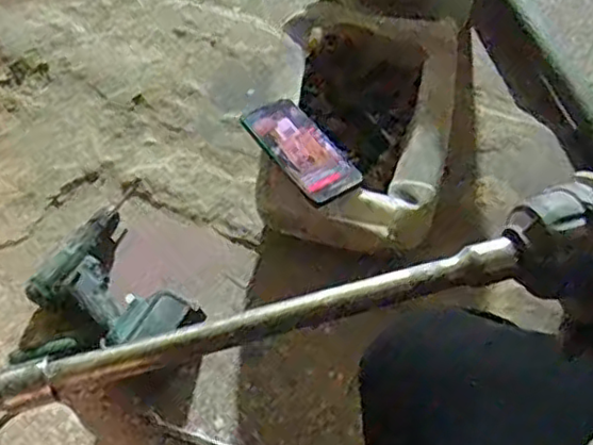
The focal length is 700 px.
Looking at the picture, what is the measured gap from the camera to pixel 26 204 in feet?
3.455

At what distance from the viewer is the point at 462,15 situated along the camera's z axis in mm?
1129

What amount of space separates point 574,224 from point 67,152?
2.931ft

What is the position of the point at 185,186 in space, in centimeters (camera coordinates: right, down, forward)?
(-16.2, -5.2, 104.5)

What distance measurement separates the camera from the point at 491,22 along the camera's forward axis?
3.595ft

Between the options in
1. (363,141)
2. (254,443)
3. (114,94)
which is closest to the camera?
(254,443)

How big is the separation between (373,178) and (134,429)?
463mm

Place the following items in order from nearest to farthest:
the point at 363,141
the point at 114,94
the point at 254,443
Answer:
1. the point at 254,443
2. the point at 363,141
3. the point at 114,94

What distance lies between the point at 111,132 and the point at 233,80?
0.678ft

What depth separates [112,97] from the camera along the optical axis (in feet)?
3.694

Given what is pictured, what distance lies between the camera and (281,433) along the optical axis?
873mm

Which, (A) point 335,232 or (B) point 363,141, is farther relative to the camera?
(B) point 363,141

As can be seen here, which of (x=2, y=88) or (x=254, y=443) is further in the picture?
(x=2, y=88)

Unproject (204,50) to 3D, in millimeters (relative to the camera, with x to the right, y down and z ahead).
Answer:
(-148, -279, 1150)

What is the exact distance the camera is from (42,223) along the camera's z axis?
103.6cm

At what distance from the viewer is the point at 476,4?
3.613 feet

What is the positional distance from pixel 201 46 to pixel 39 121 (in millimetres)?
280

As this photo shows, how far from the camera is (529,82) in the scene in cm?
106.6

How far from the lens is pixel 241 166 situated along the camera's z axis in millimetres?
1048

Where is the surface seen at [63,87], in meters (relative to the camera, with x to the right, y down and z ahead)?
(-0.372, -0.216, 1.147)

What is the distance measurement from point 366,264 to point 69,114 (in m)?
0.534

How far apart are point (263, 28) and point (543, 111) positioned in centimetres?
46.9

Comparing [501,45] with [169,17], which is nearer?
[501,45]
